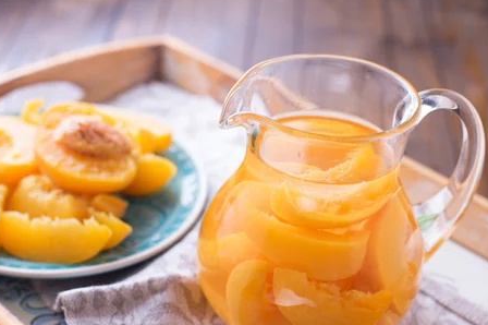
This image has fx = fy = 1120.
1. For this image, determine the depth of the ceramic plate. In cm, please. Tell me briefly.
About 79.8 cm.
2. Check whether the distance from the camera to the peach slice in pitcher at column 307, row 247 is below 200 cm.
yep
3. How far does the glass pitcher at column 327, row 206 lie from the point of view of this shot in cm? Answer in a sentence.
Its depth is about 61.4 cm.
4. Compute the depth of point column 141, row 81 in camera coordinates. In cm, please. Tell me briefly.
98.9 cm, roughly.
5. How far is point column 139, row 56 from where the picture was taken in cm? Answer in a sentence.
It's roughly 97.4 cm from the lens.
